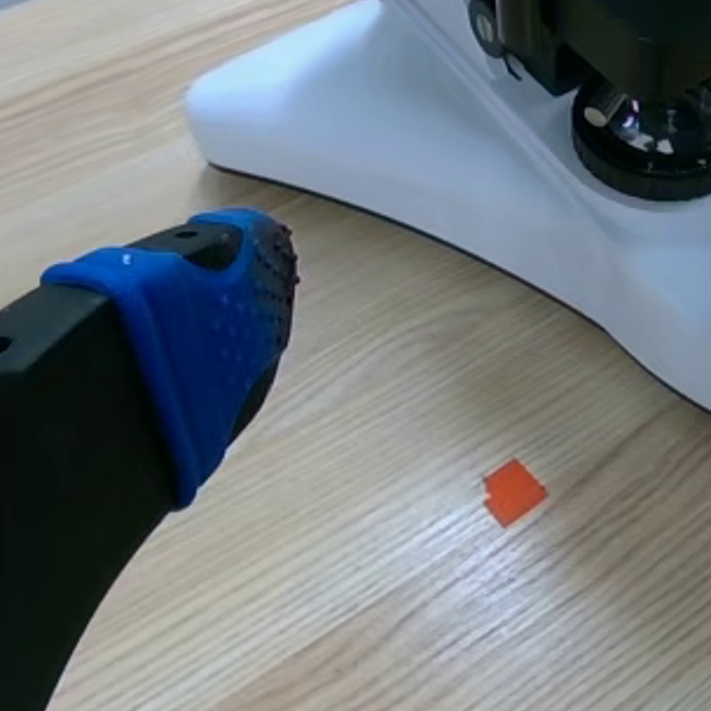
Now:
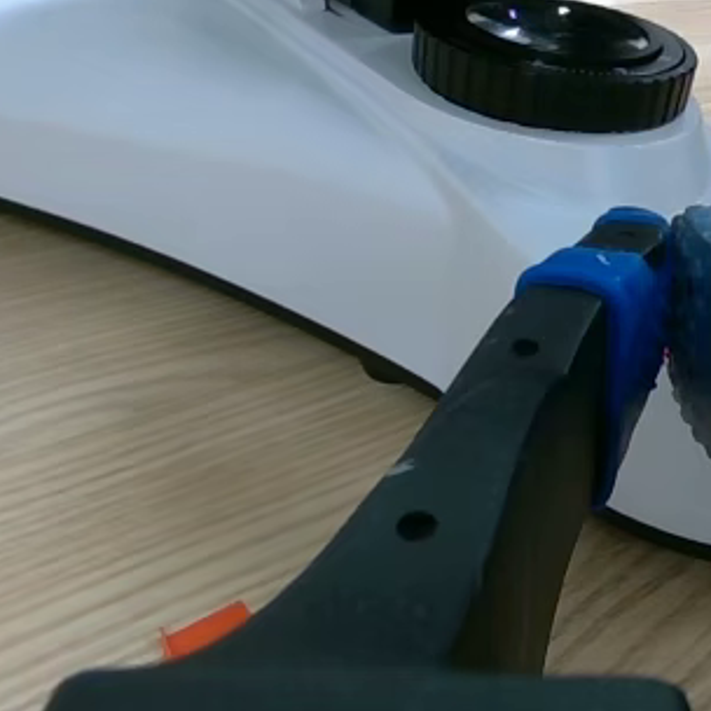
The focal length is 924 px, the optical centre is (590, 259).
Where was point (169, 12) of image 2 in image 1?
[402, 64]
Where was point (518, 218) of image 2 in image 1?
[644, 262]
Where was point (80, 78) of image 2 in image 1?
[362, 132]
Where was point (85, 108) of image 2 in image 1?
[370, 155]
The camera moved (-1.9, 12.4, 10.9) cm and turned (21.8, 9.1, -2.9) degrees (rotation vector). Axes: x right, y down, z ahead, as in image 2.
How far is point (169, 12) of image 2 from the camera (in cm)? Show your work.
In image 1: (402, 64)
Lens distortion: small
With the camera's turn undone = (402, 64) rotated by (-21.8, -9.1, 2.9) degrees = (245, 406)
Disparity in y = 406 - 12 = 394 px
Pixels from centre = 406 - 259 = 147 px
Depth = (focal length * move down - pixels from centre * move ahead) / disparity = (924 * 12.4 - 147 * 10.9) / 394 = (11457.6 - 1602.3) / 394 = 9855.3 / 394 = 25.0 cm
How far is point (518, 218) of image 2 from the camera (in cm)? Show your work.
In image 1: (644, 262)
Lens distortion: small
With the camera's turn undone = (644, 262) rotated by (-21.8, -9.1, 2.9) degrees = (484, 633)
Disparity in y = 633 - 218 = 415 px
Pixels from centre = 633 - 259 = 374 px
Depth = (focal length * move down - pixels from centre * move ahead) / disparity = (924 * 12.4 - 374 * 10.9) / 415 = (11457.6 - 4076.6) / 415 = 7381 / 415 = 17.8 cm
